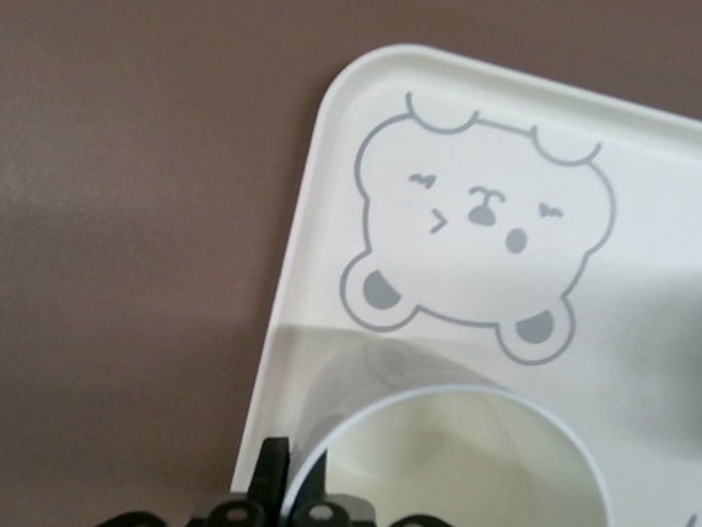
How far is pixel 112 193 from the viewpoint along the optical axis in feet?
0.682

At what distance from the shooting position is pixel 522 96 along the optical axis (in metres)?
0.217

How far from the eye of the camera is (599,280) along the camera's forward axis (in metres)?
0.225

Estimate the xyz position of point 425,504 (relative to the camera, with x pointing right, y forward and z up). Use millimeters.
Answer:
(26, 194, -84)

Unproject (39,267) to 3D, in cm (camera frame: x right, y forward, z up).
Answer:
(-11.7, 20.6, -0.2)

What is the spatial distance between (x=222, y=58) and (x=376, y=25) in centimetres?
6.0

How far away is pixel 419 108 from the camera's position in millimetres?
215

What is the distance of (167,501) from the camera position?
0.212 m

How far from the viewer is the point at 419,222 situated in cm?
21.7

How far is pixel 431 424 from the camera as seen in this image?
20.3 cm

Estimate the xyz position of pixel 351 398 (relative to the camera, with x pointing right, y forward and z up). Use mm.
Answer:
(0, 145, -35)

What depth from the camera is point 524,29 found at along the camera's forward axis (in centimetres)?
22.2

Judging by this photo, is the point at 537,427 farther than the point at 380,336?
No

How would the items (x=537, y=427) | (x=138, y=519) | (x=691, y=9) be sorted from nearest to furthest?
(x=138, y=519)
(x=537, y=427)
(x=691, y=9)

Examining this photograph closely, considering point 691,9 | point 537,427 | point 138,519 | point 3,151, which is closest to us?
point 138,519

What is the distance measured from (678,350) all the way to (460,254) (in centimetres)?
9.8

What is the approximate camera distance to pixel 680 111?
229mm

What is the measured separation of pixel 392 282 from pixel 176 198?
8.8 centimetres

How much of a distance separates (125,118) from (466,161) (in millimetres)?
129

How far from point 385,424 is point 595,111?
142 mm

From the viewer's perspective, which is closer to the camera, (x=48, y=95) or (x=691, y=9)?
(x=48, y=95)
